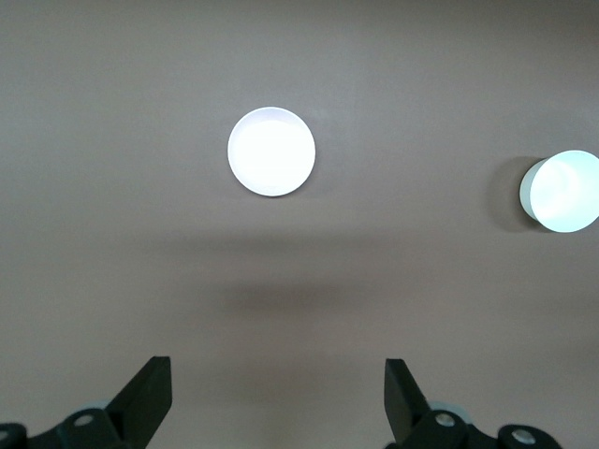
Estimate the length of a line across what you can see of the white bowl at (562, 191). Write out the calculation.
Real size ~ 11.7 cm
Edge pixels: (558, 153), (558, 232)
Apparent size = 232 - 153 = 79 px
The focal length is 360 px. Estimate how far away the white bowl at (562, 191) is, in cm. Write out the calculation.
Distance from the camera = focal length * real size / apparent size = 360 * 11.7 / 79 = 53.3 cm
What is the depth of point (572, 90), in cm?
53.3
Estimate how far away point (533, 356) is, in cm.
60.0
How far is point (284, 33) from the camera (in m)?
0.508
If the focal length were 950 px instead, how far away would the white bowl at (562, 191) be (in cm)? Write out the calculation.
Distance from the camera = focal length * real size / apparent size = 950 * 11.7 / 79 = 140.7 cm
